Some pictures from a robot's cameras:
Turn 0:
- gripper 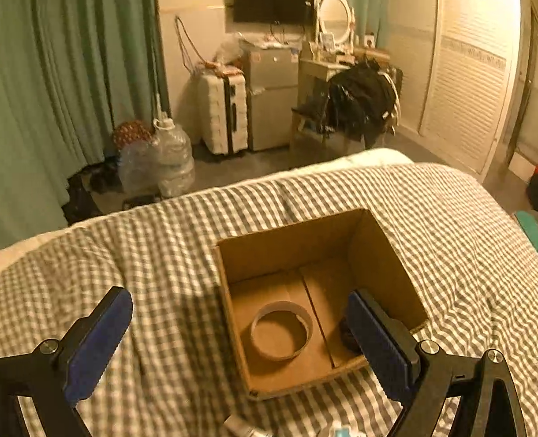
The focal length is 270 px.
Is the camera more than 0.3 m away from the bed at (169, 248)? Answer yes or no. yes
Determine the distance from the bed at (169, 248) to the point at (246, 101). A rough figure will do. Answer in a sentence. The straight-line distance between the bed at (169, 248) and the point at (246, 101) is 1.7 m.
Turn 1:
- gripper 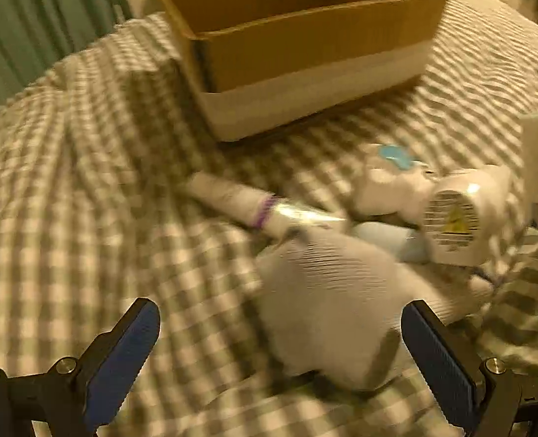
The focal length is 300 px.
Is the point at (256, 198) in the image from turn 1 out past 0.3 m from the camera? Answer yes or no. no
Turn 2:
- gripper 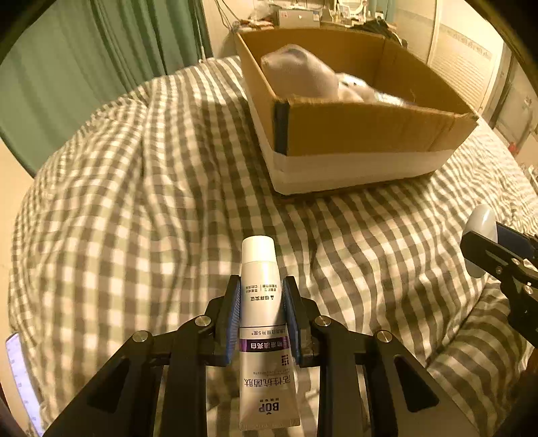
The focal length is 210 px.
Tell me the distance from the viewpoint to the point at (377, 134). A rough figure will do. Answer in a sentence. Looking through the camera, the point at (377, 134) is about 0.1 m away.
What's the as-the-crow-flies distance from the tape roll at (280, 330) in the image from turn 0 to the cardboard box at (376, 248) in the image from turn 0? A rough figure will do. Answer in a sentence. The 3D distance between the tape roll at (280, 330) in the image from turn 0 and the cardboard box at (376, 248) in the image from turn 0 comes to 0.2 m.
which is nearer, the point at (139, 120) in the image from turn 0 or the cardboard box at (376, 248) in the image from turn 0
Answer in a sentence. Checking the point at (139, 120) in the image from turn 0 against the cardboard box at (376, 248) in the image from turn 0, the one with less depth is the cardboard box at (376, 248) in the image from turn 0.
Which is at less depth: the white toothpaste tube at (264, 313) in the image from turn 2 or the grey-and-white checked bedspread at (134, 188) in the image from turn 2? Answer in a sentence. Between the white toothpaste tube at (264, 313) in the image from turn 2 and the grey-and-white checked bedspread at (134, 188) in the image from turn 2, the one closer to the camera is the white toothpaste tube.
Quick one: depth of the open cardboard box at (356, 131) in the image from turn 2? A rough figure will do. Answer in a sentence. The open cardboard box at (356, 131) in the image from turn 2 has a depth from the camera of 0.1 m.
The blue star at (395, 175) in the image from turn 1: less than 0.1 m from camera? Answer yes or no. no
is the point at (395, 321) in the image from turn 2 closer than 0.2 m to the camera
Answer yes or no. yes
